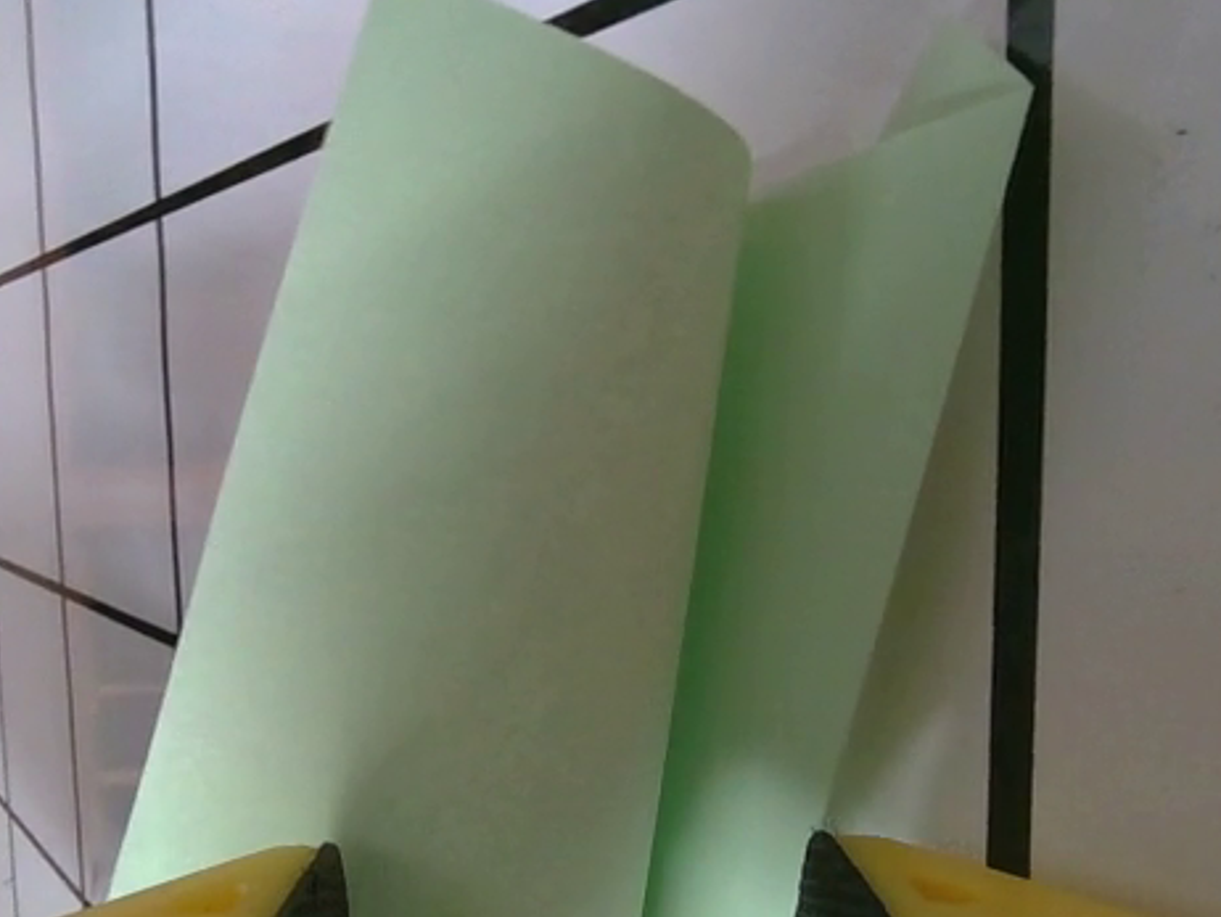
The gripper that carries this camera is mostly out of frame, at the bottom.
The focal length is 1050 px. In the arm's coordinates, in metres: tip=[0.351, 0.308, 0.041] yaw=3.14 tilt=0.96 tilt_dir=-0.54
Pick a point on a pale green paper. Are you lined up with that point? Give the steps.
Pale green paper: at (860, 262)
Going straight down, the gripper lands at: (741, 838)
Offset right in the image ≈ 0.014 m
Offset up in the image ≈ 0.057 m
Image right, in the arm's axes = (cos(yaw), sin(yaw)) = (cos(3.14), sin(3.14)) = (-1.000, 0.002)
Image up, in the arm's axes = (-sin(yaw), cos(yaw)) = (-0.002, -1.000)
Move = offset right × image right + offset up × image up = 0.014 × (-1.000, 0.002) + 0.057 × (-0.002, -1.000) = (-0.014, -0.057) m
Target = tip + move = (0.351, 0.308) + (-0.014, -0.057) = (0.337, 0.251) m
Length of the move = √((-0.014)² + (-0.057)²) = 0.059 m
Lined up (within 0.02 m)? 0.059 ≥ 0.02, so no
